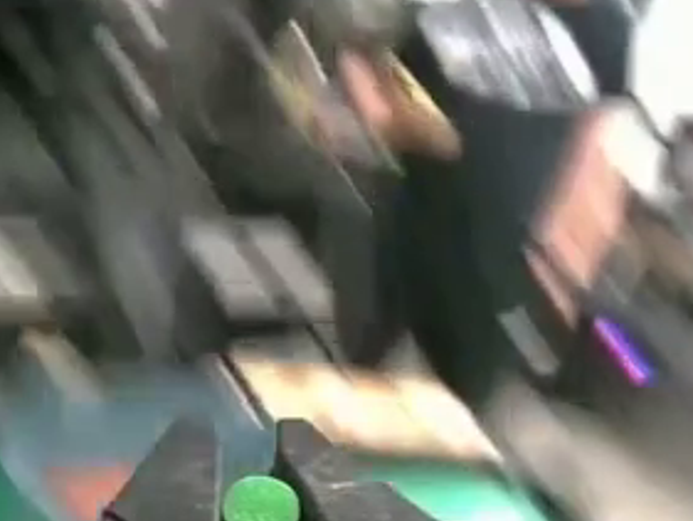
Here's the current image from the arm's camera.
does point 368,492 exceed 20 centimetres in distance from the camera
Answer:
No
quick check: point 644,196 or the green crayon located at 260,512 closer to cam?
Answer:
The green crayon located at 260,512
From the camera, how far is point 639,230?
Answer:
396 centimetres
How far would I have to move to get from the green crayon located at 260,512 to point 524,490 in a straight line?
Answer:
78 centimetres
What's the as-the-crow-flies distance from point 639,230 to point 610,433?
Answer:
93 centimetres
